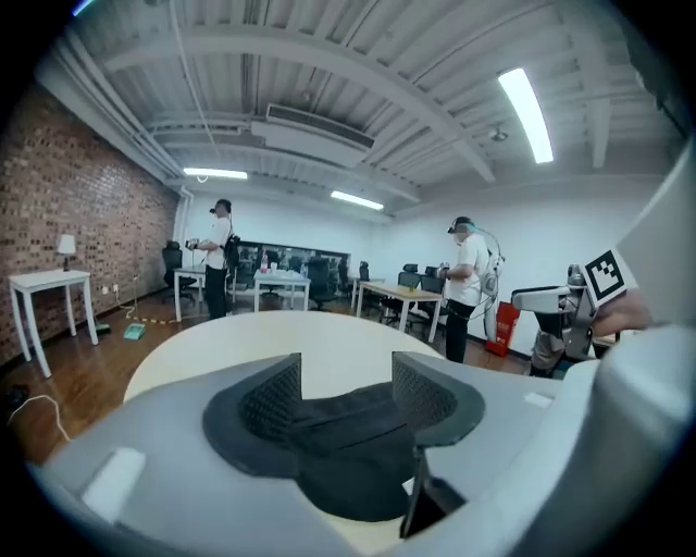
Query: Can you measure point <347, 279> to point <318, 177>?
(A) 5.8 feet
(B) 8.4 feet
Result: B
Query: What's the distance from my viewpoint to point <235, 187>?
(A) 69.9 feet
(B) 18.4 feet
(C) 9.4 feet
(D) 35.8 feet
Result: C
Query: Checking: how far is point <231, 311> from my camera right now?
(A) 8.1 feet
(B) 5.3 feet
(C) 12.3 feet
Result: A
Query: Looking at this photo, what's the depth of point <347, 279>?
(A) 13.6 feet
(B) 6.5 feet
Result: A
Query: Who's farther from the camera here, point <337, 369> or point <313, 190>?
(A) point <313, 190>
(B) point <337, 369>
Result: A
